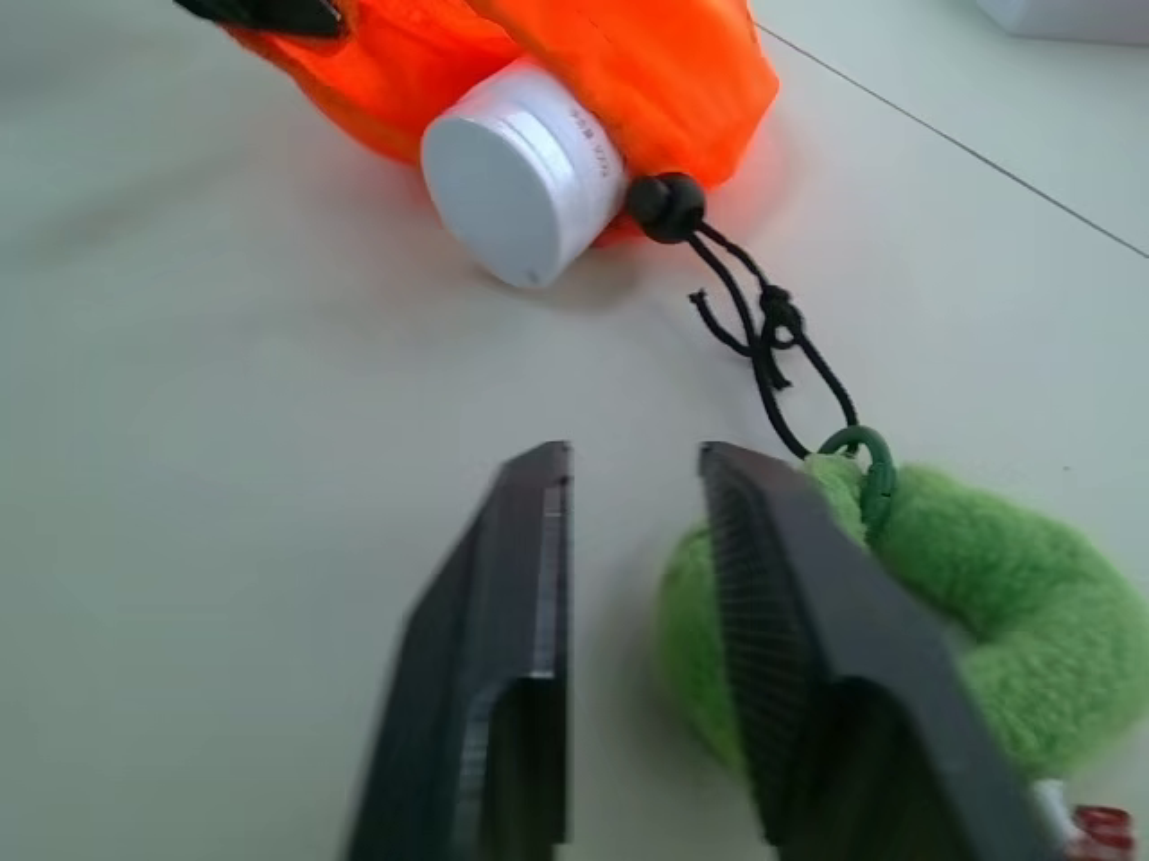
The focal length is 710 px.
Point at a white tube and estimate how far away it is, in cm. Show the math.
Pixel: (525, 169)
Edge pixels: (452, 107), (589, 244)
Apparent size = sqrt((589 - 452)**2 + (244 - 107)**2) = 194 px
Physical size ~ 4.3 cm
Depth = focal length * physical size / apparent size = 710 * 4.3 / 194 = 15.7 cm
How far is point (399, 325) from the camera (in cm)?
16.3
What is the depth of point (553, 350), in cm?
16.2
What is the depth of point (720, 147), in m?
0.183
